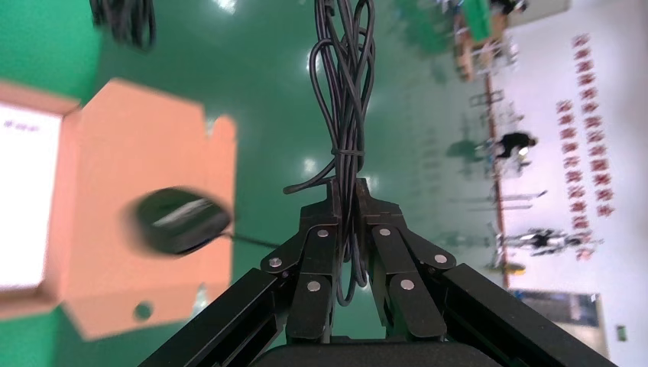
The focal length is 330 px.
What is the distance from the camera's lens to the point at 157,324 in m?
0.462

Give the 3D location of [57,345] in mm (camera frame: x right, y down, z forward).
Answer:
(-302, 178, 371)

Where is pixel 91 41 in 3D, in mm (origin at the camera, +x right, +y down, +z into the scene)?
(-310, -192, 436)

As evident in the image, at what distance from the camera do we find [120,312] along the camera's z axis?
425 millimetres

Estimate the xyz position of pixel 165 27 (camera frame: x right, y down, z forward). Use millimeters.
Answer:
(-259, -258, 532)

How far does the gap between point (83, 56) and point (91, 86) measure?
41mm

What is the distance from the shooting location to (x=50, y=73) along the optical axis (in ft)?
1.295

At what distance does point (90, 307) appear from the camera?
399 mm

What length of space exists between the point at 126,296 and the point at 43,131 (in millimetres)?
223

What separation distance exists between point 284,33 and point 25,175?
1.861 feet

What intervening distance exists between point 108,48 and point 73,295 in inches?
12.74

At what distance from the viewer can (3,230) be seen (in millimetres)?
348

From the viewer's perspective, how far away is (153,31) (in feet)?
1.648

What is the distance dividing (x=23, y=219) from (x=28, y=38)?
0.211 m

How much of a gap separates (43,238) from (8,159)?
0.092 metres

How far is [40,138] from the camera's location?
1.250ft

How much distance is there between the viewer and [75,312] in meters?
0.386

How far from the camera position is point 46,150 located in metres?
0.383
